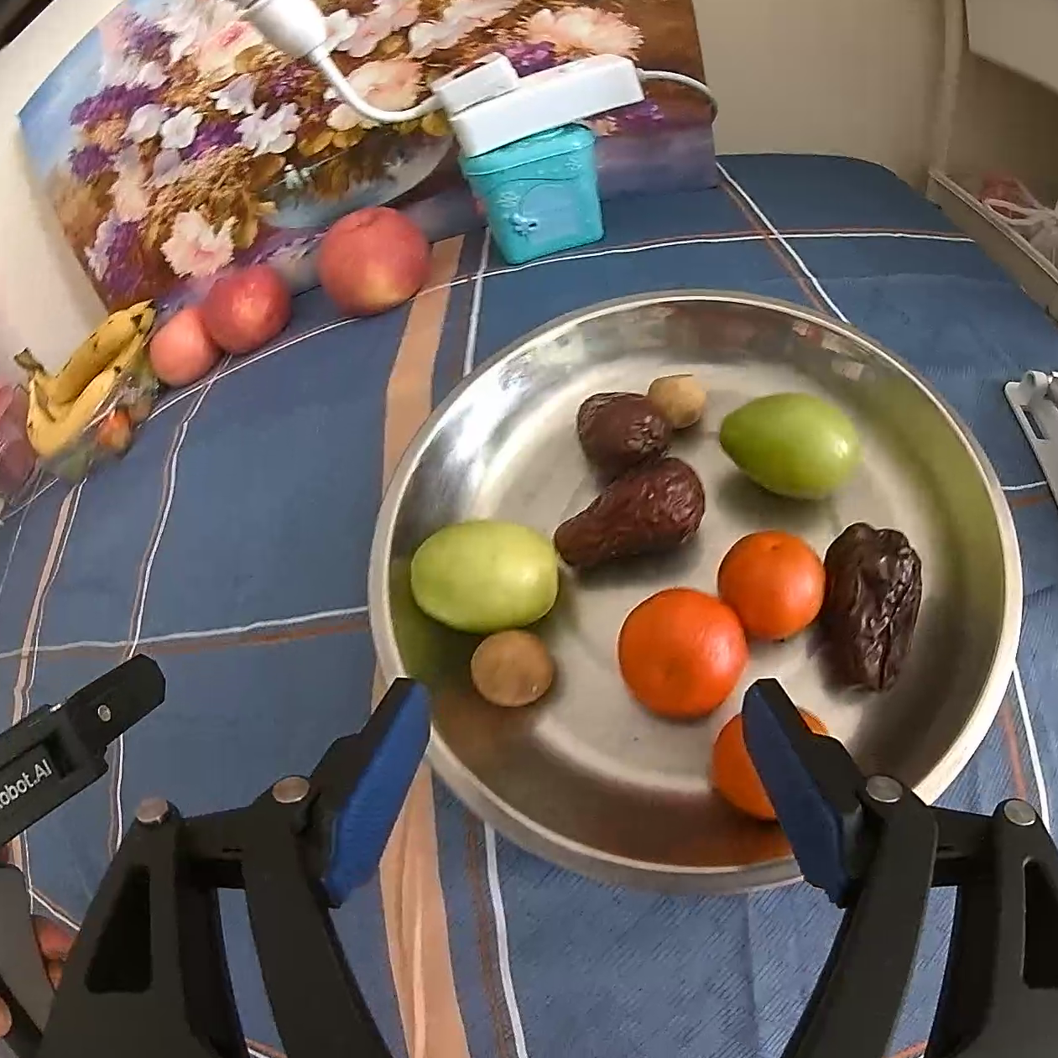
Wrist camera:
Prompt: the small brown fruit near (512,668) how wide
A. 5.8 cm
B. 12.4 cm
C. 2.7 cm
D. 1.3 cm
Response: C

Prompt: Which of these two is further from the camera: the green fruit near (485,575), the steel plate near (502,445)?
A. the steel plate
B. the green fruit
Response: A

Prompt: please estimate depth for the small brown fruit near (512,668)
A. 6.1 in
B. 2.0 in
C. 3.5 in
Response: A

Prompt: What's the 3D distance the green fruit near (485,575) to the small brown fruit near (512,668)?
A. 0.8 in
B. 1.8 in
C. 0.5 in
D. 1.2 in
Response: D

